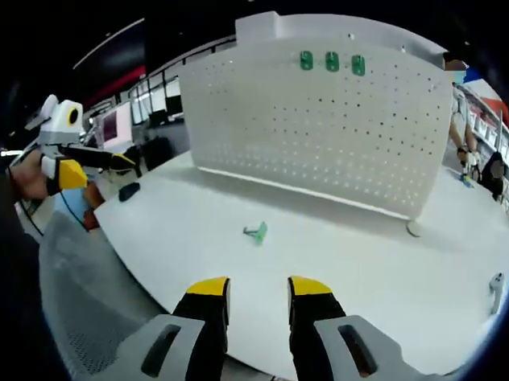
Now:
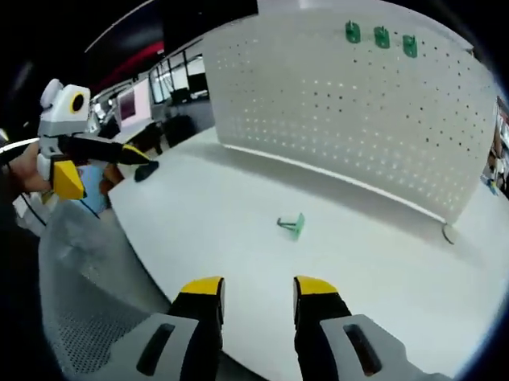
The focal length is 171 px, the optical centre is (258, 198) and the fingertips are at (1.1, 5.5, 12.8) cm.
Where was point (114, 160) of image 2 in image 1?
[106, 167]
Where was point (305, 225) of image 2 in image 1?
[268, 232]
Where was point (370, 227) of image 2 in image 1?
[327, 230]
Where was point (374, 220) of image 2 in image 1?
[331, 224]
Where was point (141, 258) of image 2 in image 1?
[129, 269]
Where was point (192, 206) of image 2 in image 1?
[172, 222]
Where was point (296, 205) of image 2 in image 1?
[260, 216]
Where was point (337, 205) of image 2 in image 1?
[296, 214]
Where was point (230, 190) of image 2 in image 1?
[204, 207]
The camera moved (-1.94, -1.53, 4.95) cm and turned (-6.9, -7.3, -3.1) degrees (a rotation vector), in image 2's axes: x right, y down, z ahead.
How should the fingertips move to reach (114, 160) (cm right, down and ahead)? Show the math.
Match in image 1: (106, 167)
Lens distortion: too large to triangulate
Depth ≈ 17.0 cm
Right of the camera ≈ -19.9 cm
Down from the camera ≈ -5.3 cm
Offset = (right, down, depth) - fingertips = (-19.9, -5.3, 17.0) - (1.1, 5.5, 12.8) = (-21.0, -10.8, 4.2) cm
Would closing now pinch that exact spot? no
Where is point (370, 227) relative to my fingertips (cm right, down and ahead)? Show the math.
Match in image 1: (327, 230)
Lens distortion: too large to triangulate
Depth ≈ 24.7 cm
Right of the camera ≈ 19.3 cm
Down from the camera ≈ 5.0 cm
Offset = (right, down, depth) - fingertips = (19.3, 5.0, 24.7) - (1.1, 5.5, 12.8) = (18.2, -0.5, 11.9) cm
Would closing now pinch that exact spot? no
